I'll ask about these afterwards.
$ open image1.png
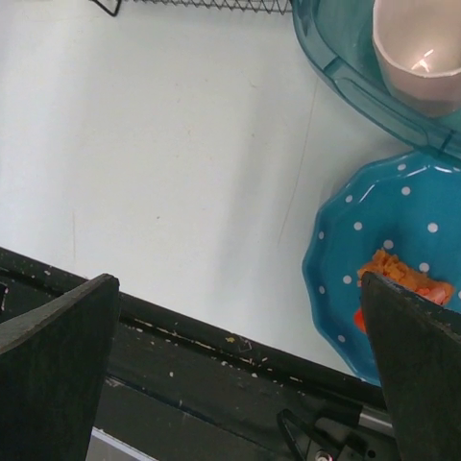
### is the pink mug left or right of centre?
Right.

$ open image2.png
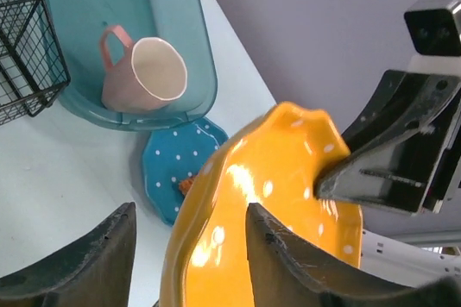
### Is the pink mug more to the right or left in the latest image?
Left.

